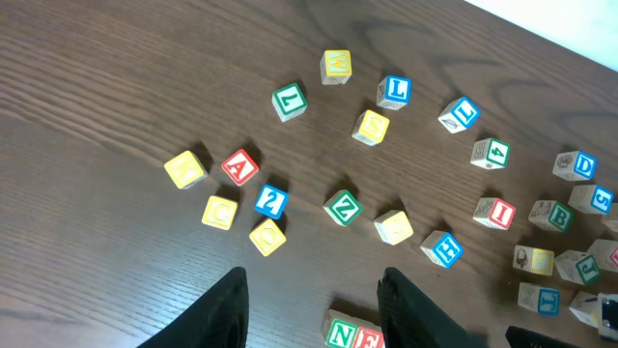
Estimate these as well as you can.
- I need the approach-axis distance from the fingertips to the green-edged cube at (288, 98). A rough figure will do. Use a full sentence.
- Measured along the approach axis, the fingertips are short of the green-edged cube at (288, 98) by 28 cm.
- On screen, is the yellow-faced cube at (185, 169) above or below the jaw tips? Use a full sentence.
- In the photo, the yellow-faced cube at (185, 169) is above the jaw tips.
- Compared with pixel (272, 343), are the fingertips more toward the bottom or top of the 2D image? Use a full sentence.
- The fingertips are closer to the top edge than pixel (272, 343).
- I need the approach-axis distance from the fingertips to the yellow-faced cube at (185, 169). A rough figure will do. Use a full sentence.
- Measured along the approach axis, the fingertips are short of the yellow-faced cube at (185, 169) by 22 cm.
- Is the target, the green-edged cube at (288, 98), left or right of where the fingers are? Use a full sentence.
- Relative to my fingers, the green-edged cube at (288, 98) is on my left.
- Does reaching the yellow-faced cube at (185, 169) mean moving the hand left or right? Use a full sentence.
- Relative to my fingers, the yellow-faced cube at (185, 169) is on my left.
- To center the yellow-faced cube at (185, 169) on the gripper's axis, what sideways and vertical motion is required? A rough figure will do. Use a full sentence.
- To line the gripper up with the yellow-faced cube at (185, 169) in its own frame, it should move 13 cm left and 7 cm down.
